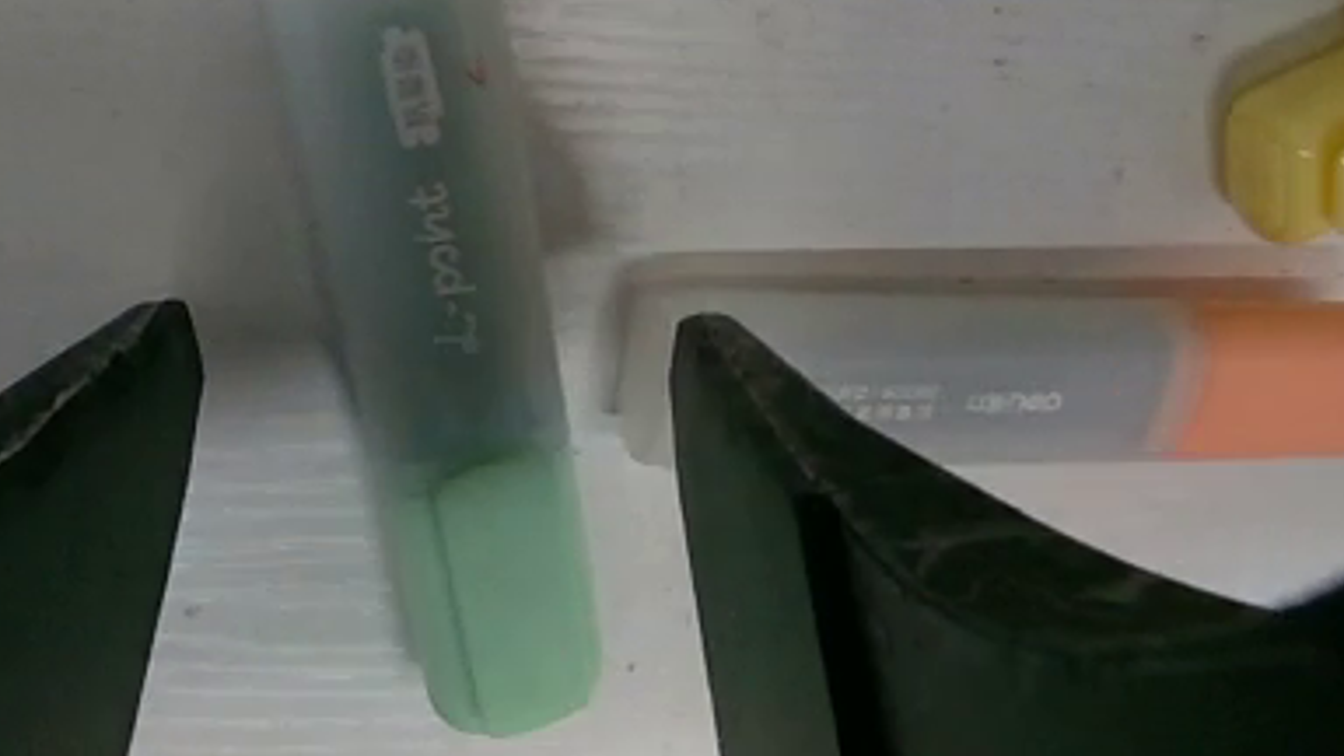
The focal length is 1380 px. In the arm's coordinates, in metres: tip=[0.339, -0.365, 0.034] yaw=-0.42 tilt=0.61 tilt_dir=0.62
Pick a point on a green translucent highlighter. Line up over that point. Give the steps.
Green translucent highlighter: at (386, 106)
Where the gripper would land: (428, 338)
Gap right in the picture ≈ -0.004 m
Gap up in the picture ≈ 0.027 m
Picture right, in the arm's axes = (cos(yaw), sin(yaw)) = (cos(-0.42), sin(-0.42)) = (0.913, -0.408)
Picture up, in the arm's axes = (-sin(yaw), cos(yaw)) = (0.408, 0.913)
Move = gap right · picture right + gap up · picture up = -0.004 · (0.913, -0.408) + 0.027 · (0.408, 0.913) = (0.007, 0.026) m
Target = tip + move = (0.339, -0.365) + (0.007, 0.026) = (0.346, -0.339) m
Length of the move = √(0.007² + 0.026²) = 0.027 m
Lined up to begin with (within 0.02 m)? 0.027 ≥ 0.02, so no
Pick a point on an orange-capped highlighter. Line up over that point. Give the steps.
Orange-capped highlighter: at (1034, 376)
Where the gripper would land: (428, 338)
Gap right in the picture ≈ 0.082 m
Gap up in the picture ≈ -0.018 m
Picture right, in the arm's axes = (cos(yaw), sin(yaw)) = (cos(-0.42), sin(-0.42)) = (0.913, -0.408)
Picture up, in the arm's axes = (-sin(yaw), cos(yaw)) = (0.408, 0.913)
Move = gap right · picture right + gap up · picture up = 0.082 · (0.913, -0.408) + (-0.018) · (0.408, 0.913) = (0.068, -0.050) m
Target = tip + move = (0.339, -0.365) + (0.068, -0.050) = (0.407, -0.415) m
Length of the move = √(0.068² + (-0.050)²) = 0.084 m
Lined up to begin with (within 0.02 m)? 0.084 ≥ 0.02, so no
